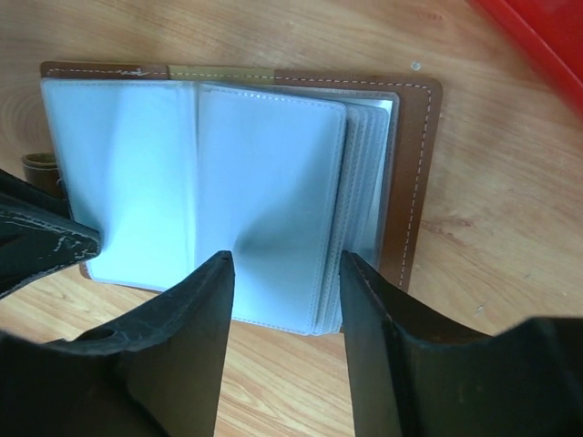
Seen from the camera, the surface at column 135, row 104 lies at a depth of 6 inches.
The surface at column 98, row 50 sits 6 inches from the camera.
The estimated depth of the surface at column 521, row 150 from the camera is 5 inches.
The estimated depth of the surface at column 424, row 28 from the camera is 5 inches.
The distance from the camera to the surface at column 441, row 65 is 5 inches.
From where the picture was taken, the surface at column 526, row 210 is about 6 inches away.
